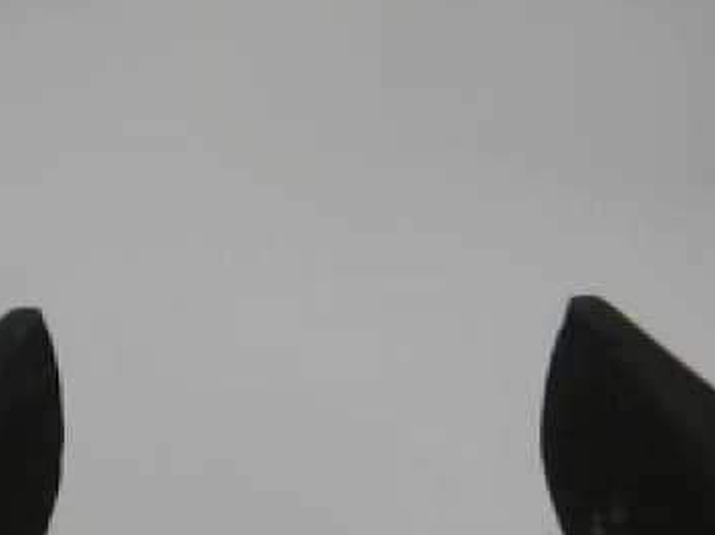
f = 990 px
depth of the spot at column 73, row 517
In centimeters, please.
32.2
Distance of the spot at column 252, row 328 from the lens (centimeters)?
36.4
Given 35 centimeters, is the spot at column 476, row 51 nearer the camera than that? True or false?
False.
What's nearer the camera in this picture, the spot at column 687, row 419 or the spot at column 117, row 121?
spot at column 687, row 419
